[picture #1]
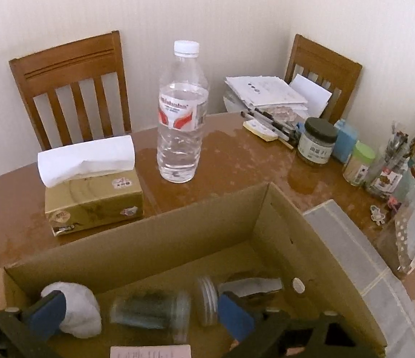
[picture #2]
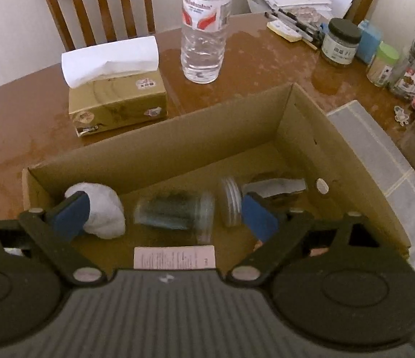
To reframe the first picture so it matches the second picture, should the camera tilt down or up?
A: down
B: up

A: down

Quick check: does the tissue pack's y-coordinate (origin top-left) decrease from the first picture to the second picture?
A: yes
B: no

A: yes

